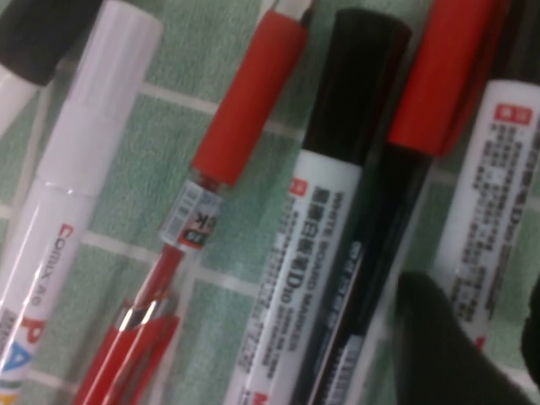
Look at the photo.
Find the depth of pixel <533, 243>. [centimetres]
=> 14 centimetres
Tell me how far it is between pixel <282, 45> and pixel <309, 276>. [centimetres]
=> 6 centimetres
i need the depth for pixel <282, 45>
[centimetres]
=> 13 centimetres
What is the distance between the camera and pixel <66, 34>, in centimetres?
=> 14 centimetres
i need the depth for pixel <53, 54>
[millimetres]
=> 143 millimetres
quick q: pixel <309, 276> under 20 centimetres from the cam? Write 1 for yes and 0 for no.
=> 1
